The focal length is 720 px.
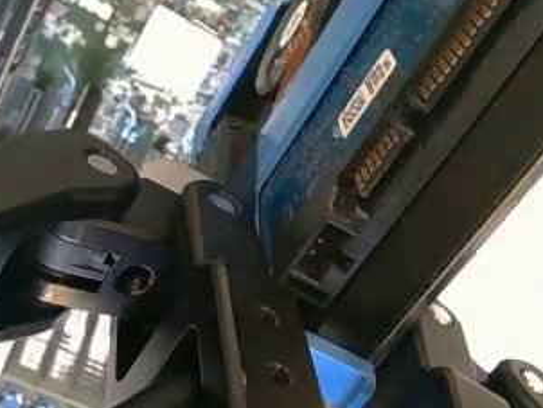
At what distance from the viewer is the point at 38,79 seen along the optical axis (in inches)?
17.47

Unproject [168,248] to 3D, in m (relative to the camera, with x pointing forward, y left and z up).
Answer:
(0.109, 0.016, -0.007)

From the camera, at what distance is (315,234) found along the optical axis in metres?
0.112

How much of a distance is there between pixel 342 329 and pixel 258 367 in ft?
0.124

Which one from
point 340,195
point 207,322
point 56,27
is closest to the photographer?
point 207,322

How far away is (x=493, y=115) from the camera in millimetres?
100

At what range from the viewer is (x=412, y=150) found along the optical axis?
10.6 cm

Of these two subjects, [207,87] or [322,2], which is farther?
[207,87]

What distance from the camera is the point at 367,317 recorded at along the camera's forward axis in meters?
0.116

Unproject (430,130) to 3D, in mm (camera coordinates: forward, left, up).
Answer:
(105, -23, 11)

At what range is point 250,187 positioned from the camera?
134 mm

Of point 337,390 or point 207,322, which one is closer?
point 207,322

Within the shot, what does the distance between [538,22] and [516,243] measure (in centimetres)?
48.1

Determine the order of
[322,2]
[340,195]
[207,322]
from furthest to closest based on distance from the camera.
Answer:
[322,2]
[340,195]
[207,322]

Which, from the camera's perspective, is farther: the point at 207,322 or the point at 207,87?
the point at 207,87

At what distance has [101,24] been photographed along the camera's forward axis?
0.428 meters

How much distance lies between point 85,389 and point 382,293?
1.238ft

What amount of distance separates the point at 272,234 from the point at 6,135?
38.1cm

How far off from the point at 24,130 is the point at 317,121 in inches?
14.69

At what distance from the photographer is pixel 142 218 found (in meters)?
0.111

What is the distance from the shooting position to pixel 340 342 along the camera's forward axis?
0.119 m

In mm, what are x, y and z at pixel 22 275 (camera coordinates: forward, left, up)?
(102, 36, -10)

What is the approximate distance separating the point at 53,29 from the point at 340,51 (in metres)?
0.342
